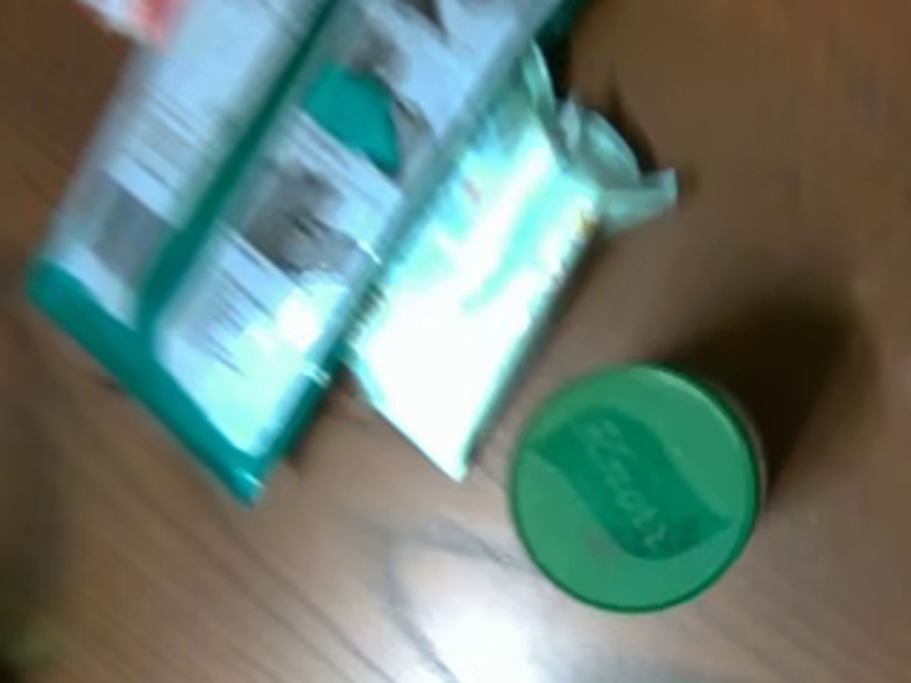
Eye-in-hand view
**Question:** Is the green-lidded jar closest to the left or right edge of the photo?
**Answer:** Right

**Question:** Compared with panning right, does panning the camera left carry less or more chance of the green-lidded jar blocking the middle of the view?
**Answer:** Less

